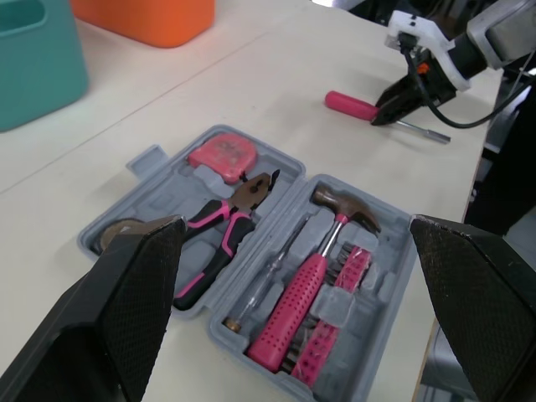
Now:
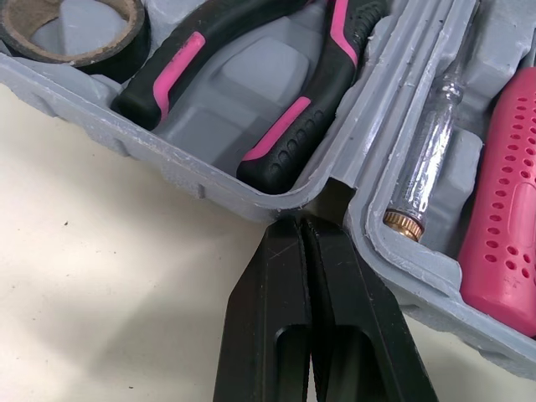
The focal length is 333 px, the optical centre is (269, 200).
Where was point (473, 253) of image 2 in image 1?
[257, 337]
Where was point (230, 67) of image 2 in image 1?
[182, 255]
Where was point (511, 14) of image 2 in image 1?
[315, 226]
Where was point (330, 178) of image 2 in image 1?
[203, 305]
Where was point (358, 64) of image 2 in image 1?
[231, 255]
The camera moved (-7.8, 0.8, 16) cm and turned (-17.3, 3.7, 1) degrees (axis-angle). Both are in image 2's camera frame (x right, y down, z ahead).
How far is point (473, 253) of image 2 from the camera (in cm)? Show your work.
Same point in image 1: (257, 337)
Lens distortion: small
With the camera's turn undone = (257, 337) rotated by (17.3, -3.7, -1) degrees = (238, 230)
Shift in x = 238 - 473 = -235 px
Pixels from centre = 238 - 269 = -31 px
Depth = (focal length * move right - pixels from centre * move ahead) / shift = (333 * (-7.8) - (-31) * 16) / (-235) = (-2597.4 - (-496)) / (-235) = -2101.4 / (-235) = 8.9 cm
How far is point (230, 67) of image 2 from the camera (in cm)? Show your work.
Same point in image 1: (182, 255)
Lens distortion: small
With the camera's turn undone = (182, 255) rotated by (17.3, -3.7, -1) degrees = (159, 155)
Shift in y = 155 - 67 = 88 px
Pixels from centre = 155 - 200 = -45 px
Depth = (focal length * move down - pixels from centre * move ahead) / shift = (333 * 0.8 - (-45) * 16) / 88 = (266.4 - (-720)) / 88 = 986.4 / 88 = 11.2 cm
